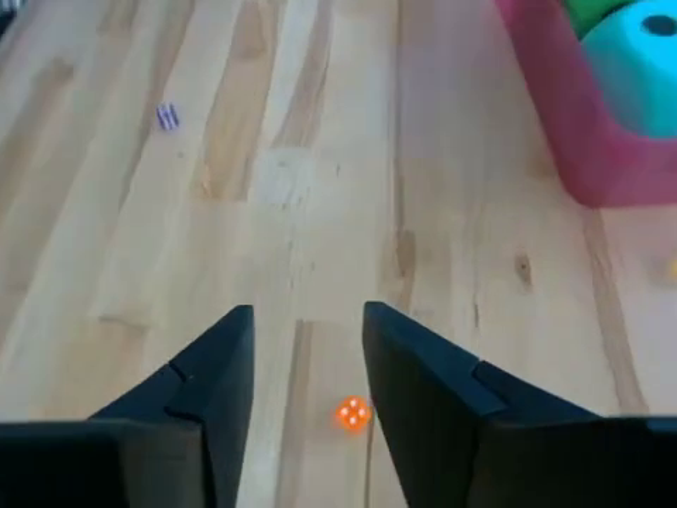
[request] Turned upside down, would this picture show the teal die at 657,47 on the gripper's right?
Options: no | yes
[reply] no
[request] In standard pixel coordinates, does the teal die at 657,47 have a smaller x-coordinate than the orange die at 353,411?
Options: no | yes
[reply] no
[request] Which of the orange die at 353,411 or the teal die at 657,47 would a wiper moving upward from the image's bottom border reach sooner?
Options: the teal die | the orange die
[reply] the orange die
